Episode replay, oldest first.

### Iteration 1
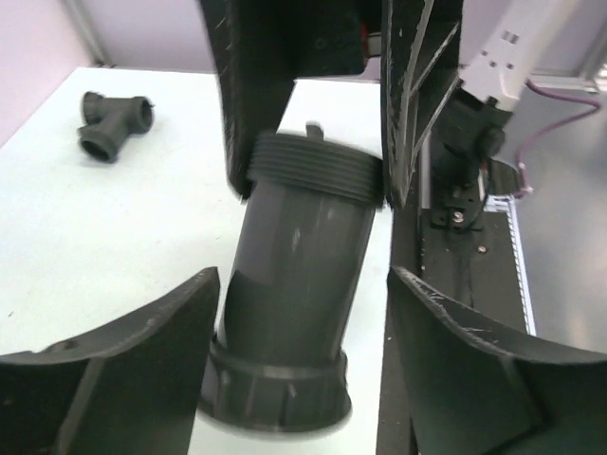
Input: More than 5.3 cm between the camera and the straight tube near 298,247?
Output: yep
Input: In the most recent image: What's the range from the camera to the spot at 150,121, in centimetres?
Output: roughly 67.4 cm
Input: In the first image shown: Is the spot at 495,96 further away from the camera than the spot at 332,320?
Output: yep

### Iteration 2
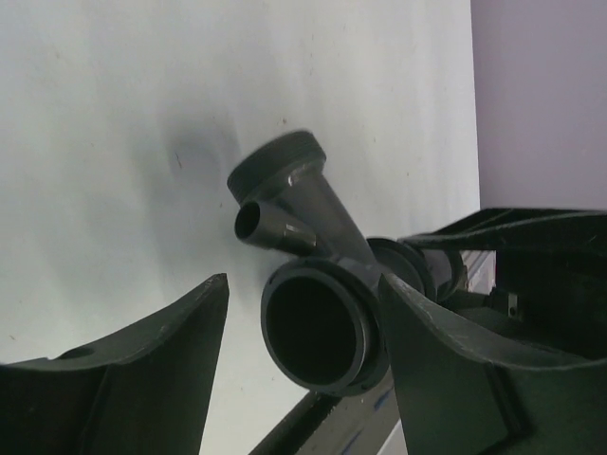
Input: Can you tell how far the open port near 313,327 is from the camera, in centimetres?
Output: roughly 18.1 cm
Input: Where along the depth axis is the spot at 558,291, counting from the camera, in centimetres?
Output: roughly 22.7 cm
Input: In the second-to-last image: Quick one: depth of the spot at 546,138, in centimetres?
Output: roughly 60.4 cm
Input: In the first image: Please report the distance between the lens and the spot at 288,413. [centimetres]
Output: roughly 12.4 cm
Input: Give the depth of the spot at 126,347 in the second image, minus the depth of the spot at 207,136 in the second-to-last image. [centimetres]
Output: -57.4 cm
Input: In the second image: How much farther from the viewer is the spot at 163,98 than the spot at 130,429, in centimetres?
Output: roughly 15.7 cm
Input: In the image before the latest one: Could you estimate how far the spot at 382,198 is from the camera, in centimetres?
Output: roughly 14.1 cm
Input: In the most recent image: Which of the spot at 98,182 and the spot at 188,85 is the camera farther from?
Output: the spot at 188,85
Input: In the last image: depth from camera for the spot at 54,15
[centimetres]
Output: roughly 18.3 cm
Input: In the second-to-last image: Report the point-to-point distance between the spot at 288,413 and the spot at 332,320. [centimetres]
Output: roughly 3.4 cm
